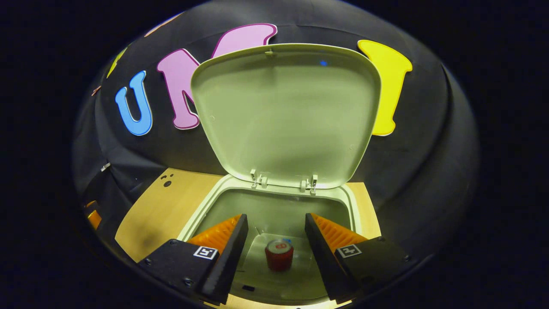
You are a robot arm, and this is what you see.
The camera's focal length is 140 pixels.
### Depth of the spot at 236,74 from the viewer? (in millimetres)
101

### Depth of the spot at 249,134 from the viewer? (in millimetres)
153

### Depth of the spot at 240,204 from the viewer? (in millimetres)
256

